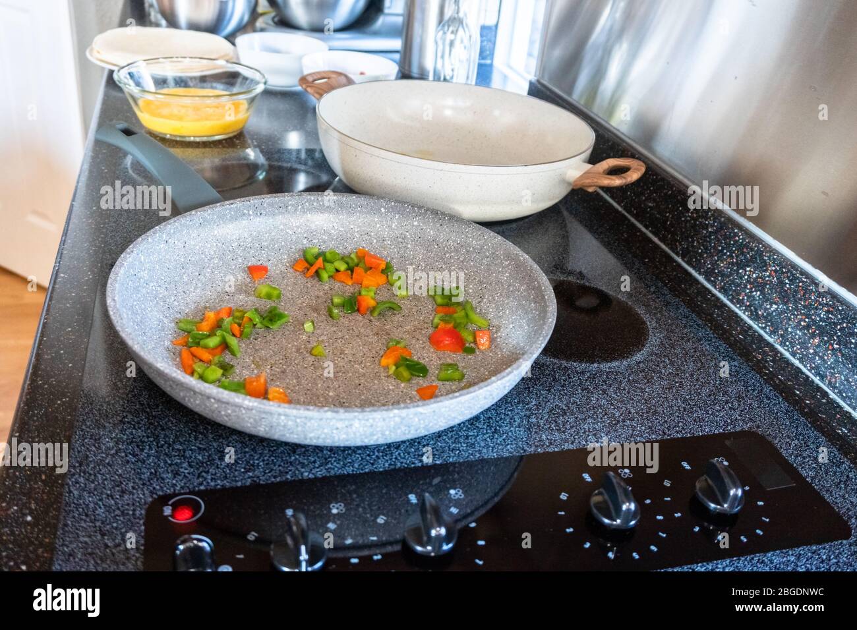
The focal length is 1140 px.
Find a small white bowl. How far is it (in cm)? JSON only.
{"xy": [351, 65], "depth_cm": 153.9}
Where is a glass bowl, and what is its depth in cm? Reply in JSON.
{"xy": [190, 96], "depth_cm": 131.5}
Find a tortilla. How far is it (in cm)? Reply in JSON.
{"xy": [157, 43], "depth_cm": 159.2}
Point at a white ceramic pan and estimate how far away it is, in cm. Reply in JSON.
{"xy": [456, 145], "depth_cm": 134.5}
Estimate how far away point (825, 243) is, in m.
1.049
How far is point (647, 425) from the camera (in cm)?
99.5
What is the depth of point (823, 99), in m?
1.053
